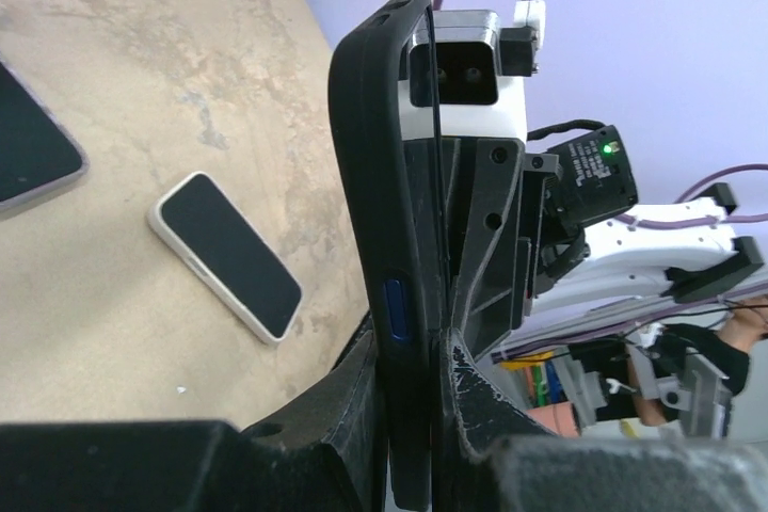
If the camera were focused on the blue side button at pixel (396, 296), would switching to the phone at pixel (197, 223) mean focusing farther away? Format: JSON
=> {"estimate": "yes"}
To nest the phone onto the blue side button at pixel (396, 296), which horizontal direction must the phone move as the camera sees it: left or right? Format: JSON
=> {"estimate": "right"}
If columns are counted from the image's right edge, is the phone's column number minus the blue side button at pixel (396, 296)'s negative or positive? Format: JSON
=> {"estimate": "positive"}
